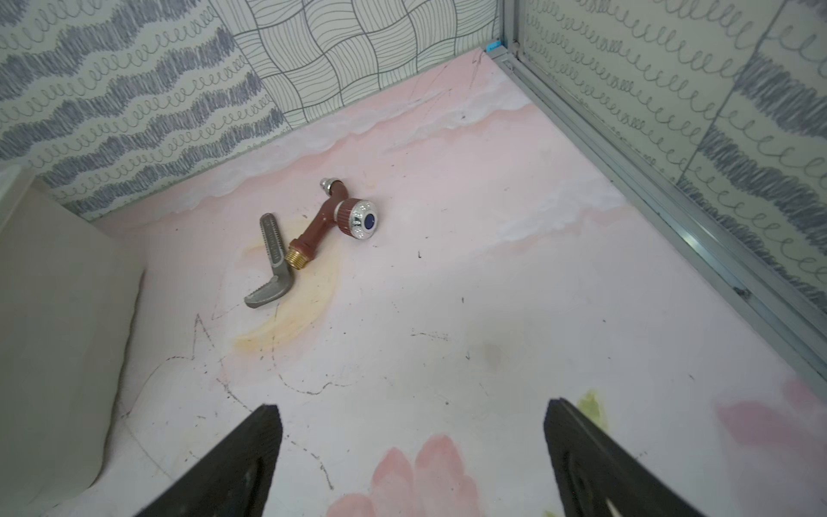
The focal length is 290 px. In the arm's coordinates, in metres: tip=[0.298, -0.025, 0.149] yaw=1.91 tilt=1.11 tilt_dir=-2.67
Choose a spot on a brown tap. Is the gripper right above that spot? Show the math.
Brown tap: at (346, 212)
Going straight down, the gripper lands at: (458, 449)
Gap right in the image ~ -0.090 m
Gap up in the image ~ 0.184 m
Image right, in the arm's axes = (cos(yaw), sin(yaw)) = (cos(1.91), sin(1.91)) = (-0.333, 0.943)
Image up, in the arm's axes = (-sin(yaw), cos(yaw)) = (-0.943, -0.333)
Move = gap right * image right + gap up * image up = -0.090 * (-0.333, 0.943) + 0.184 * (-0.943, -0.333) = (-0.144, -0.146) m
Goal = tip + move = (0.298, -0.025) + (-0.144, -0.146) = (0.154, -0.171) m
Length of the move = sqrt((-0.144)**2 + (-0.146)**2) = 0.205 m
Lined up (within 0.02 m)? 0.205 >= 0.02, so no
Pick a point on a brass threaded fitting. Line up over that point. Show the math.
Brass threaded fitting: at (294, 257)
Going straight down, the gripper lands at: (458, 449)
Gap right in the image ~ -0.151 m
Gap up in the image ~ 0.155 m
Image right, in the arm's axes = (cos(yaw), sin(yaw)) = (cos(1.91), sin(1.91)) = (-0.333, 0.943)
Image up, in the arm's axes = (-sin(yaw), cos(yaw)) = (-0.943, -0.333)
Move = gap right * image right + gap up * image up = -0.151 * (-0.333, 0.943) + 0.155 * (-0.943, -0.333) = (-0.096, -0.194) m
Goal = tip + move = (0.298, -0.025) + (-0.096, -0.194) = (0.202, -0.219) m
Length of the move = sqrt((-0.096)**2 + (-0.194)**2) = 0.216 m
Lined up before moving (within 0.02 m)? 0.216 >= 0.02, so no
